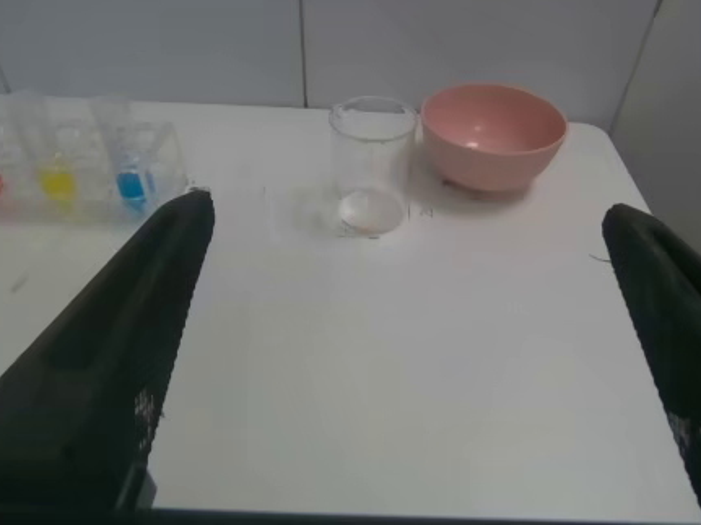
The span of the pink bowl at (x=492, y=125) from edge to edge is 14 cm.
